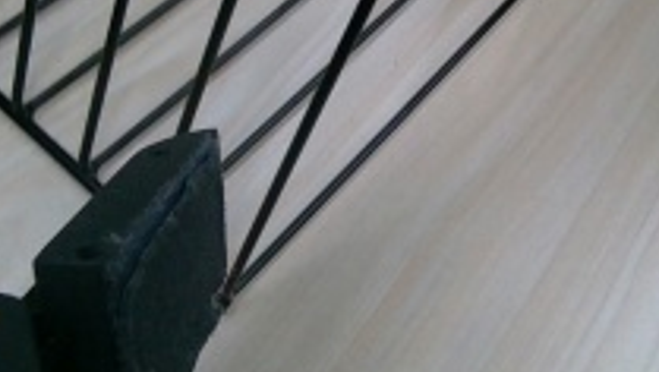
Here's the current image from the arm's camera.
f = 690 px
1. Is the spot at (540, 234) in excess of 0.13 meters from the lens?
yes
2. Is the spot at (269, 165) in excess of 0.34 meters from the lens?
no
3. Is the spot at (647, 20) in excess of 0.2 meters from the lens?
yes
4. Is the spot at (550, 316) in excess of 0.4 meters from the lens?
no
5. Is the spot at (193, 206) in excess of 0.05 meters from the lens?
yes
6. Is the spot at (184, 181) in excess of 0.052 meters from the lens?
yes
